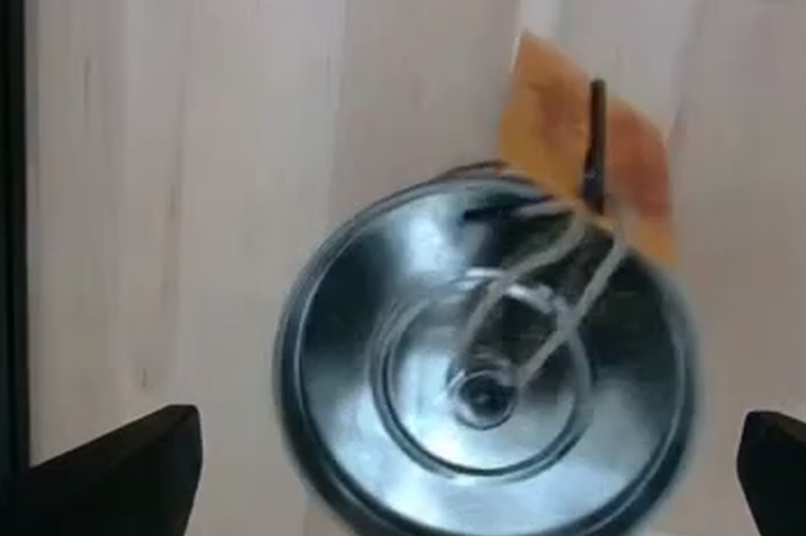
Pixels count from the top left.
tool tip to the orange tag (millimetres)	54
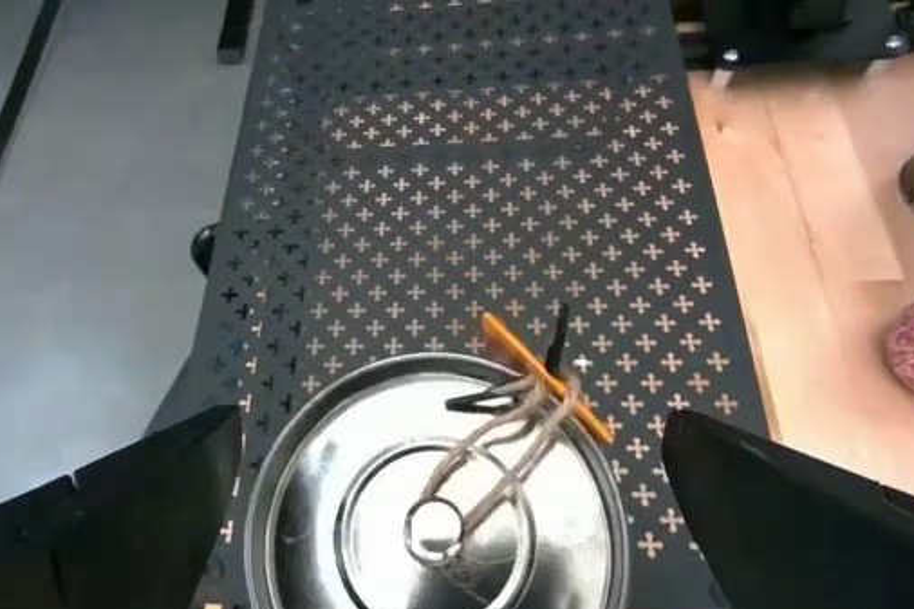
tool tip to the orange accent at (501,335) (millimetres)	238
